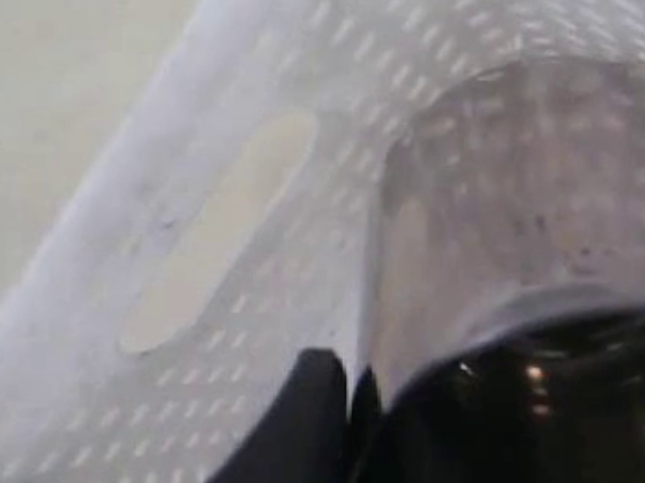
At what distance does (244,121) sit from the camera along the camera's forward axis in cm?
23.0

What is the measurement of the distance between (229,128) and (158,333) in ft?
0.185

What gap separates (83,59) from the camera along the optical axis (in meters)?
0.256

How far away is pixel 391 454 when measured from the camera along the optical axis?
0.093m

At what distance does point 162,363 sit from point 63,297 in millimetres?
36

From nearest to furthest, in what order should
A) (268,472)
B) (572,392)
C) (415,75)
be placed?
(268,472) → (572,392) → (415,75)

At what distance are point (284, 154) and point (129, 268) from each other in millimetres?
54

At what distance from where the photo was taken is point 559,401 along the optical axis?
0.495 feet

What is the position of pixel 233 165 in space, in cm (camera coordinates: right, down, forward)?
(-2.3, -1.9, 23.1)

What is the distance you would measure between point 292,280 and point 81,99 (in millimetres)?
84

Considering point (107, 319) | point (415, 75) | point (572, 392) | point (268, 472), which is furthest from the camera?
point (107, 319)

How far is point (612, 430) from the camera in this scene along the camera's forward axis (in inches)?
5.76

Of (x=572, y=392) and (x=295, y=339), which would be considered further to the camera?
(x=295, y=339)

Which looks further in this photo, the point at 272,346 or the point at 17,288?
the point at 17,288

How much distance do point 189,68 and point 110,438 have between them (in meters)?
0.100

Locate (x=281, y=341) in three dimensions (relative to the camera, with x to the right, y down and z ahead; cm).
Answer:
(-1.0, 2.5, 22.6)

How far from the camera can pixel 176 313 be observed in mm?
234

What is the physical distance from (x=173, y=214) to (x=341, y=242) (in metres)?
0.048

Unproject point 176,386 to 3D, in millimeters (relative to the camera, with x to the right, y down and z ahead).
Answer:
(-37, 37, 236)

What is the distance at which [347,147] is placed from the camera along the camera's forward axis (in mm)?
219

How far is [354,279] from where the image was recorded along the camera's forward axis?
0.220 m

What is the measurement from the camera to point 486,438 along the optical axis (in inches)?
5.79
